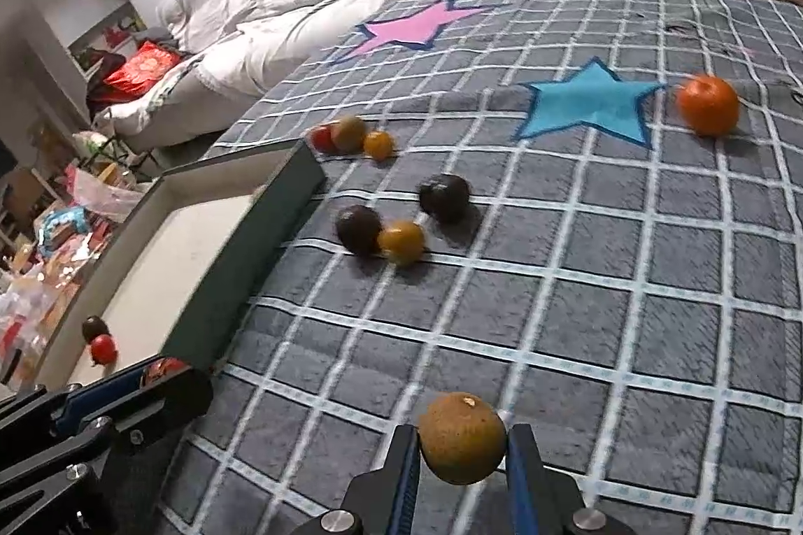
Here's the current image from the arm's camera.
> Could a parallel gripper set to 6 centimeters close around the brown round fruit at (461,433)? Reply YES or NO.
YES.
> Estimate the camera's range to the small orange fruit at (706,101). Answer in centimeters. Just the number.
18.8
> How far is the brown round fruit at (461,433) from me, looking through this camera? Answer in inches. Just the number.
4.3
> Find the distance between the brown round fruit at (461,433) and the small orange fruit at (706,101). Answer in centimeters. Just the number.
22.4
